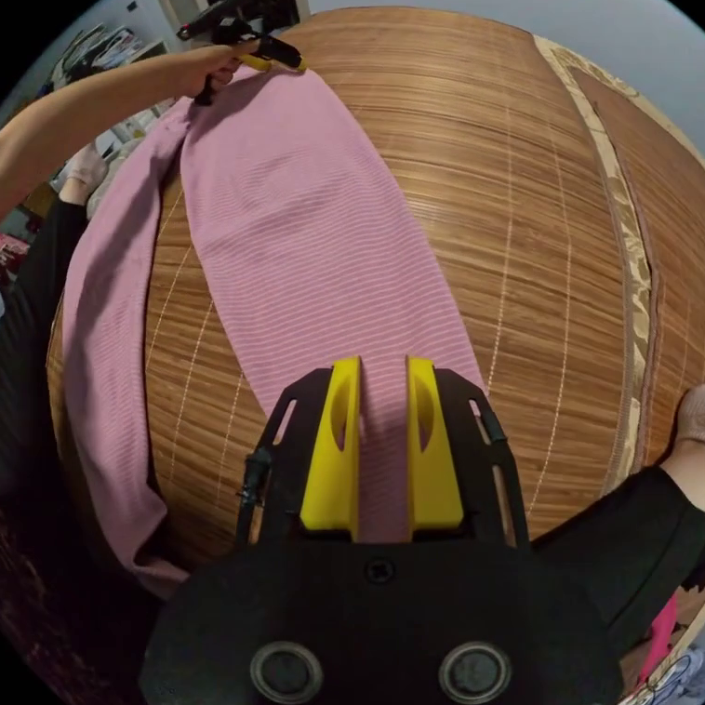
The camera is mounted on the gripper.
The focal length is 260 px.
What's the distance from my viewpoint to the spot at pixel (477, 147)?
Options: 41 centimetres | 22 centimetres
22 centimetres
How far back from the lens is the spot at pixel (412, 210)?
Options: 12 centimetres | 21 centimetres
21 centimetres
The spot at pixel (578, 253) — depth?
Options: 57 centimetres | 18 centimetres | 32 centimetres | 101 centimetres
18 centimetres
what depth is the spot at pixel (339, 241) at
Options: 21 centimetres | 30 centimetres | 14 centimetres
21 centimetres
How far from the camera would you say the spot at pixel (165, 495) is?
Options: 33 centimetres | 53 centimetres | 20 centimetres
20 centimetres
From where this photo was taken, how far away is the spot at pixel (325, 336)?
Options: 48 centimetres | 19 centimetres | 30 centimetres
19 centimetres
Compute the depth of the spot at pixel (326, 295) in camera coordinates.
Options: 20 centimetres | 13 centimetres
20 centimetres
